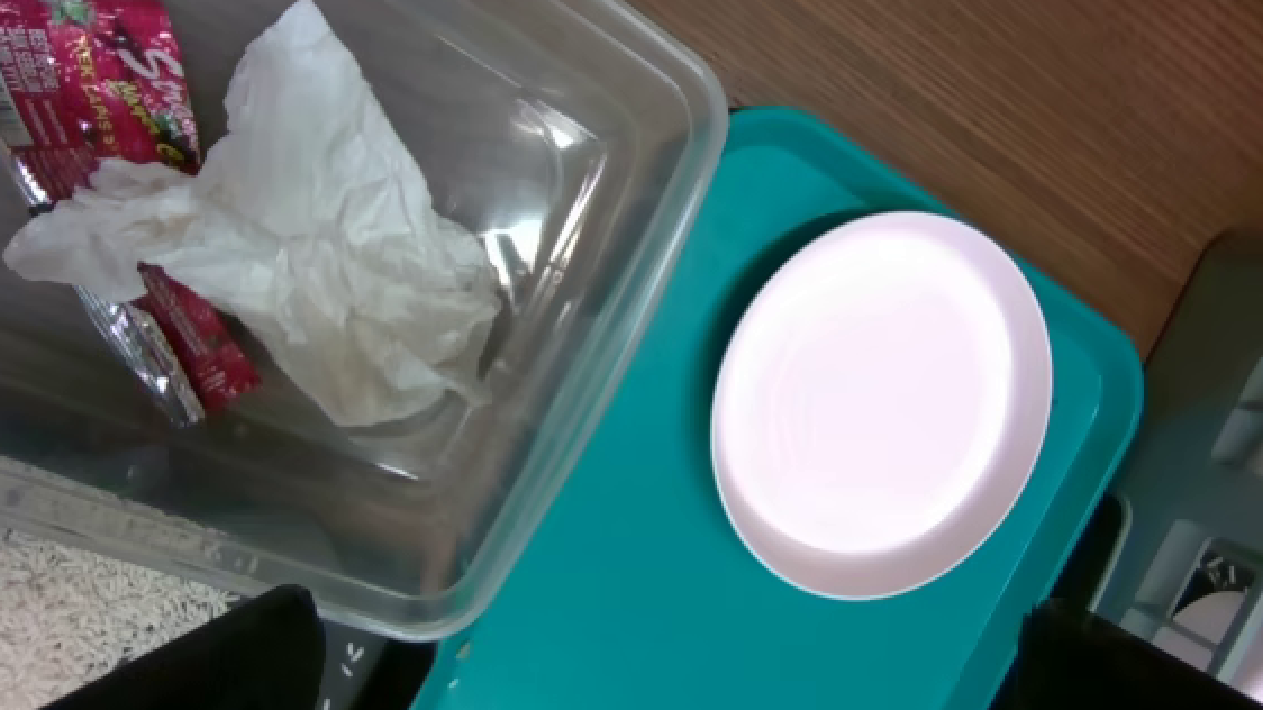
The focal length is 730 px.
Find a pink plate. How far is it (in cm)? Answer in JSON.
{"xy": [884, 380], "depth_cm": 35.7}
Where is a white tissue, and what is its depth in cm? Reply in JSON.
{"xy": [304, 234], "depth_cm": 24.1}
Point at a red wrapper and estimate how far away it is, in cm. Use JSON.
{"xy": [70, 61], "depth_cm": 22.0}
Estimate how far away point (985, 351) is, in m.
0.369
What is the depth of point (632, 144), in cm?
29.8
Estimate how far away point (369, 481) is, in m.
0.293
